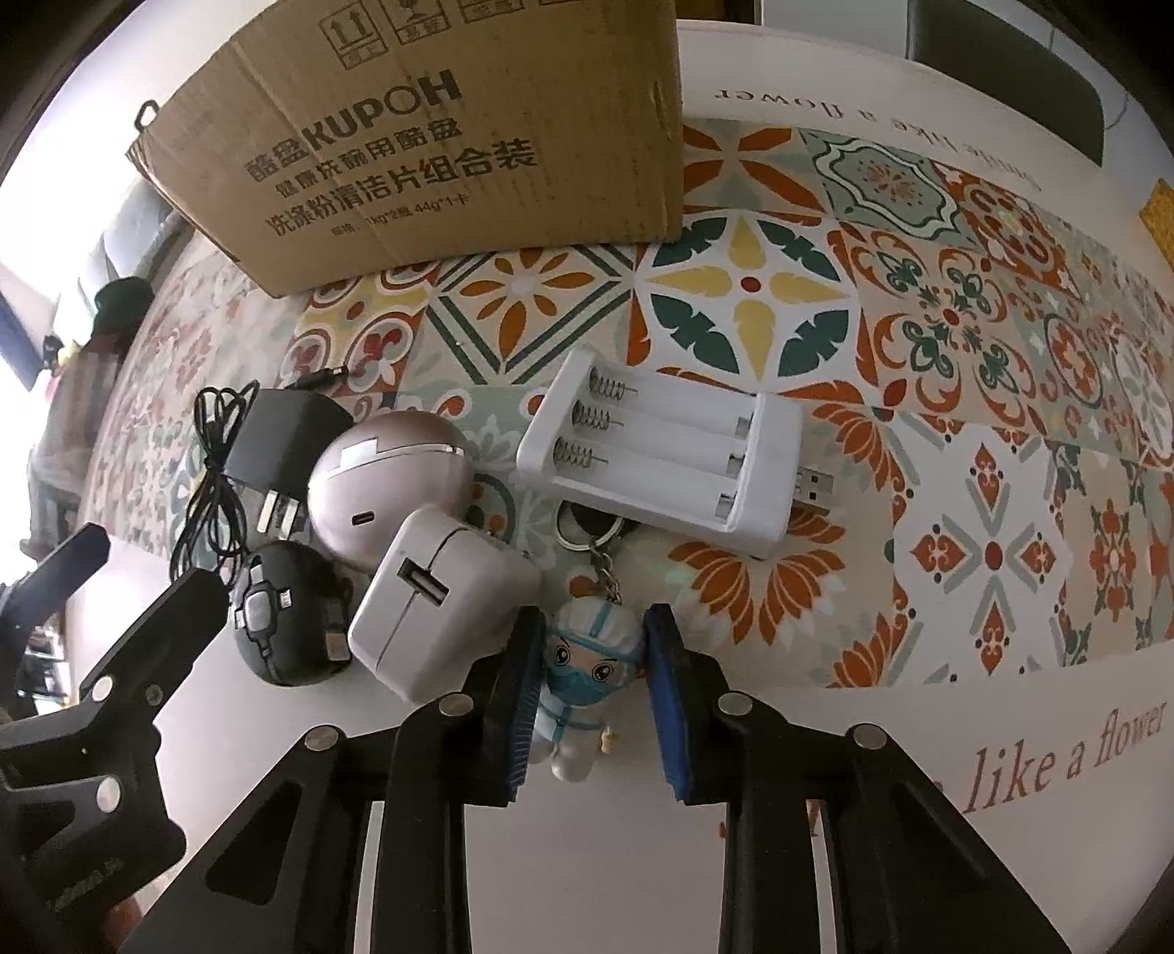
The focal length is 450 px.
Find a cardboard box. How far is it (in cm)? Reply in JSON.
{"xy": [486, 153], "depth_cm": 11.5}
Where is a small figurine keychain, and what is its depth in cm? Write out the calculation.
Location: (593, 654)
Endpoints: (546, 641), (644, 651)
Span in the image = √((644 - 546)² + (651 - 641)²) = 99 px
Physical span ≈ 2.4 cm
Depth = focal length × physical span / span in the image = 450 × 2.4 / 99 = 10.9 cm
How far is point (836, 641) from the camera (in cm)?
11.6
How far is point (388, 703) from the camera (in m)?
0.135
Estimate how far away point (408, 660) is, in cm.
9.2
